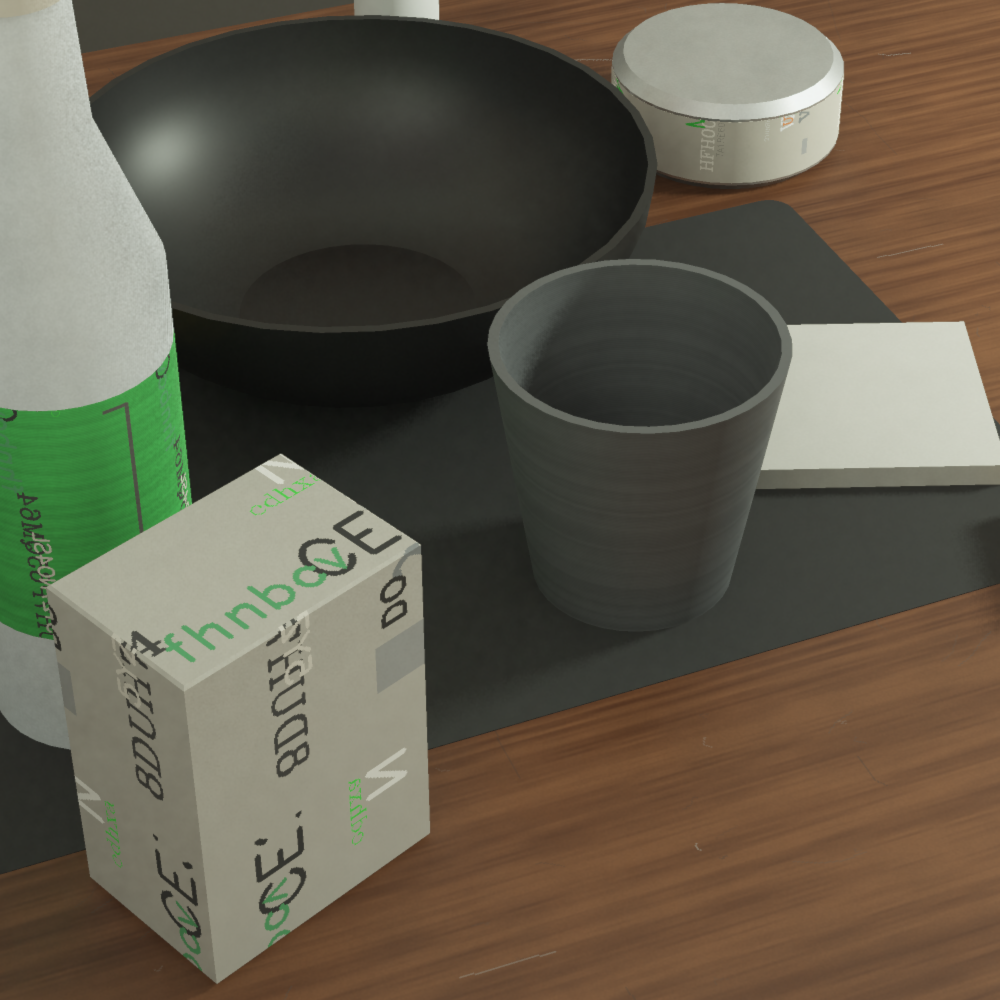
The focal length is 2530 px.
[INFO] lens-to-can located at (732, 93) distance: 90.3 centimetres
[INFO] distance between the can located at (732, 93) and the bowl located at (369, 196): 13.5 centimetres
[INFO] closest to lens, the bowl located at (369, 196) or the cup located at (637, 488): The cup
[INFO] depth to the box located at (246, 710): 58.4 centimetres
[INFO] distance from camera to the spot at pixel (591, 176): 86.0 centimetres
[INFO] the spot at pixel (522, 14) depth (from camera): 102.6 centimetres
